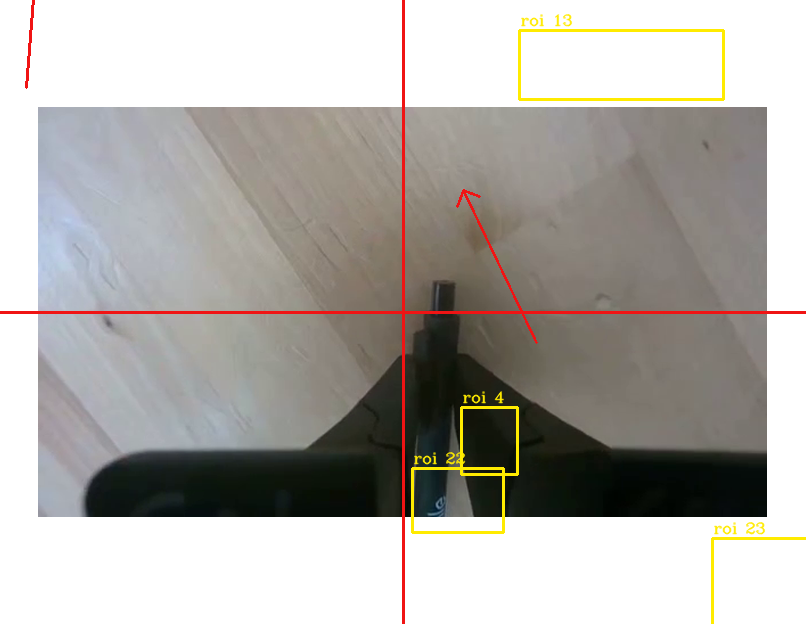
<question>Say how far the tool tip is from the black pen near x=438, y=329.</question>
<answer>approx. 0.023 m</answer>
